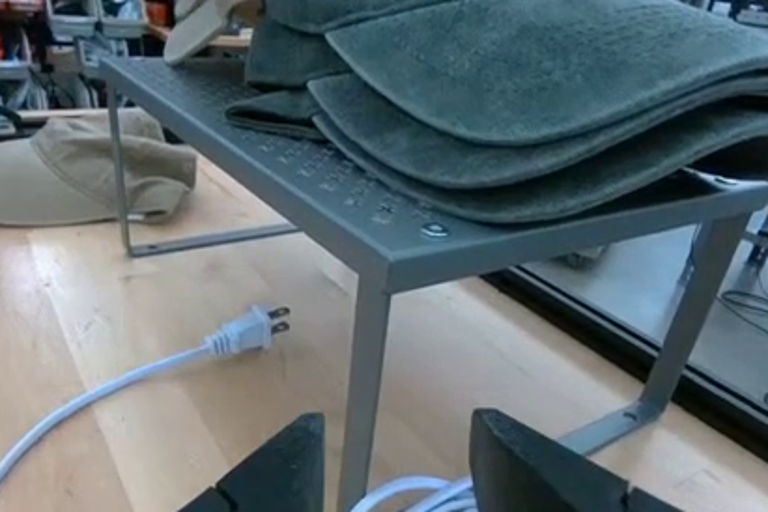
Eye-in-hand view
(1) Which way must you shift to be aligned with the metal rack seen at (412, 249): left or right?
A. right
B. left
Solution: A
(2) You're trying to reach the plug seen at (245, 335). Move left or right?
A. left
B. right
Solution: A
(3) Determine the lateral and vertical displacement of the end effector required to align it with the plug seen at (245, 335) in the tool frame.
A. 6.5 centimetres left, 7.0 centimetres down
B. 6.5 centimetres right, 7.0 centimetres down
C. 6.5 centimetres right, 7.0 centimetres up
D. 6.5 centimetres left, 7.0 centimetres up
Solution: A
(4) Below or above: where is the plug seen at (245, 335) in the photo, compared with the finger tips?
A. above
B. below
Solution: A
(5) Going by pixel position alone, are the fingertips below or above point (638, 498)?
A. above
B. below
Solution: A
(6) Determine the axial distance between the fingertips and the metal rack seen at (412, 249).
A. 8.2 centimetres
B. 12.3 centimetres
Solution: A
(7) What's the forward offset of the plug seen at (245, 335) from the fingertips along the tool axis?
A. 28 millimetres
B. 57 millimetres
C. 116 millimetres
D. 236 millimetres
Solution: D
